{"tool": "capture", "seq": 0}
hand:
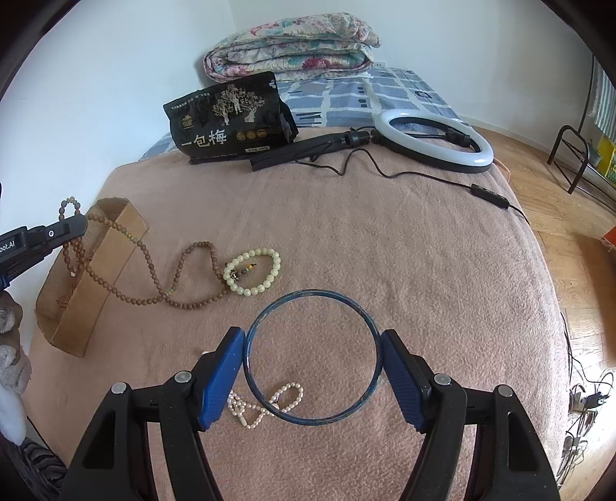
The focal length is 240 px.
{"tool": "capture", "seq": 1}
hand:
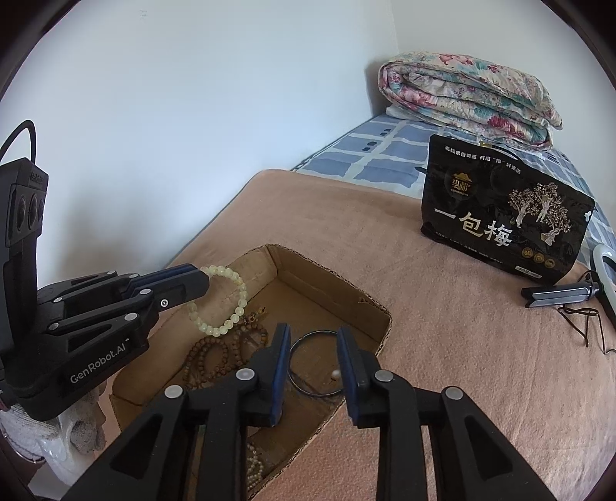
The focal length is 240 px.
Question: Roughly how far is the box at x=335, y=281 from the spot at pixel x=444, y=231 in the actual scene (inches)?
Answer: 7.2

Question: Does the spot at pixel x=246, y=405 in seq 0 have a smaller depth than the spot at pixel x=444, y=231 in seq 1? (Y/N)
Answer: Y

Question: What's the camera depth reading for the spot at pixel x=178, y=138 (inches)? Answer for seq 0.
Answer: 14.3

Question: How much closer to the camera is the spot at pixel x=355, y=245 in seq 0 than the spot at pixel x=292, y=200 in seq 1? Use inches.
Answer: 6.1

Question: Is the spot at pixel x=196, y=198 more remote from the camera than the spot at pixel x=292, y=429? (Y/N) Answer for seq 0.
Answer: Y

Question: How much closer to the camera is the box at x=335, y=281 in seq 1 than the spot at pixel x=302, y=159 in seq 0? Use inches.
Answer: 5.7

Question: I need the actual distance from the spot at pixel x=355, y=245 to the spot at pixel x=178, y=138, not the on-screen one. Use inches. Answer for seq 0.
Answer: 15.8

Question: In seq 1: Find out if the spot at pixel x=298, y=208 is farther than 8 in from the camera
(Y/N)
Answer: Y

